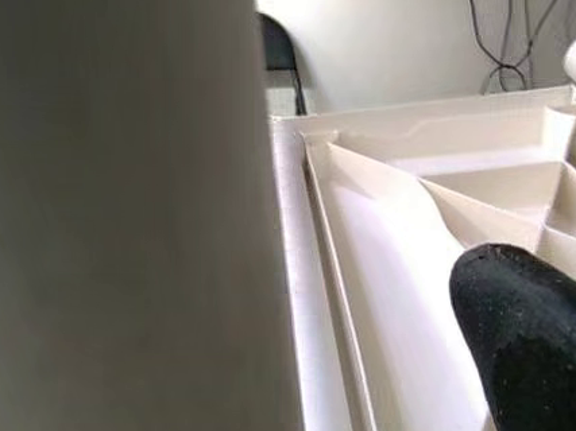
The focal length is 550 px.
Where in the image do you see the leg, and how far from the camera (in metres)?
(42, 230), 0.051 metres

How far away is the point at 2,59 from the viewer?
4.8cm

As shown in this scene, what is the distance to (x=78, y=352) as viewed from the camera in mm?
54

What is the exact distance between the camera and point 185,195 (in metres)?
0.059

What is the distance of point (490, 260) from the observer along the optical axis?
0.306 ft

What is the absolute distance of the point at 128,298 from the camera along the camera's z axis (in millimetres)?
56

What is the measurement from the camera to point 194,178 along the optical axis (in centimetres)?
6.1

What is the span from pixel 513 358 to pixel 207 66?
0.193 ft

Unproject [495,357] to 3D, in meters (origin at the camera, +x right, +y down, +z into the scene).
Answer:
(0.031, 0.022, 0.085)

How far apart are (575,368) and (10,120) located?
7.0 centimetres

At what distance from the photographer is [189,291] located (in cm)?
6.2

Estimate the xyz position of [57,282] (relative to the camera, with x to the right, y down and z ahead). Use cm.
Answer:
(-2.3, 0.7, 5.1)

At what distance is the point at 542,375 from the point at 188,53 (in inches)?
2.39

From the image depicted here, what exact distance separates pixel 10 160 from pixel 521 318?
0.227ft

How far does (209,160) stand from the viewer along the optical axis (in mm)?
62
